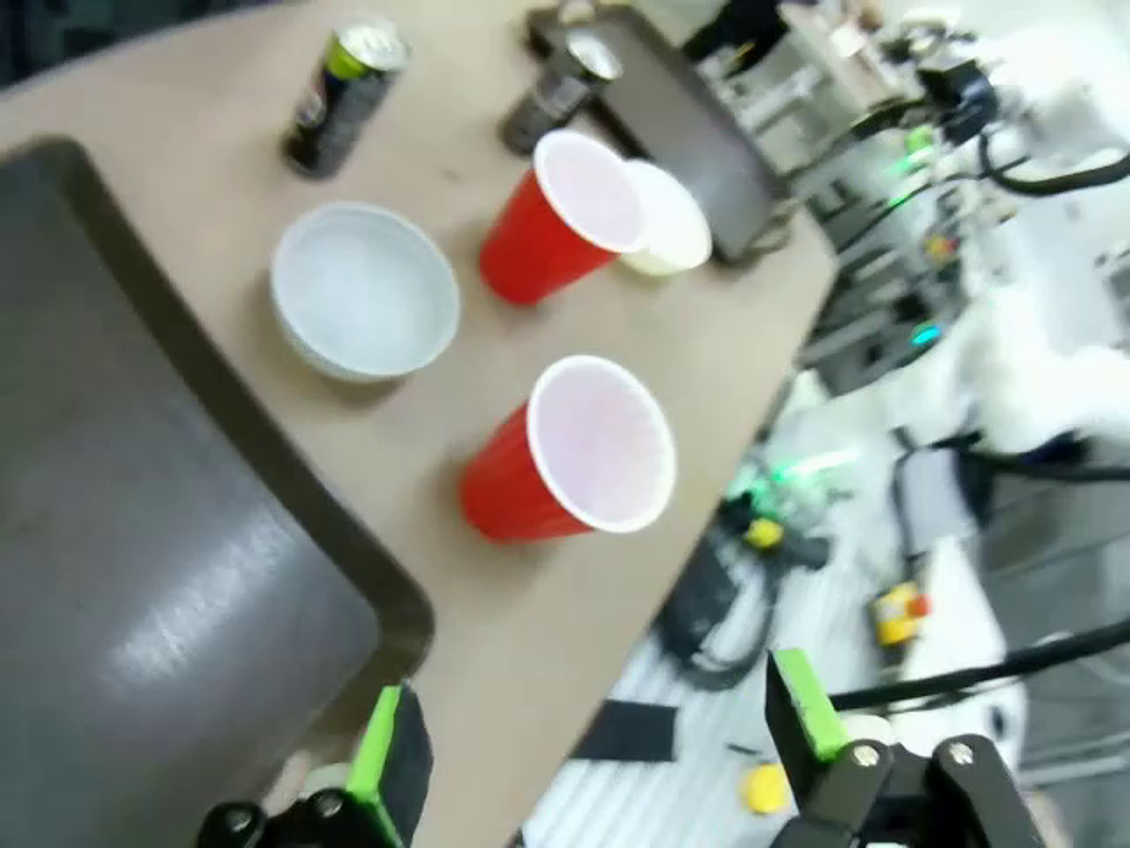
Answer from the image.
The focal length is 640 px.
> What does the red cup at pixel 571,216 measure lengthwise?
118 millimeters
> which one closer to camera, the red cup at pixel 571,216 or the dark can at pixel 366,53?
the dark can
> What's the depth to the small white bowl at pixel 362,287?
381 millimeters
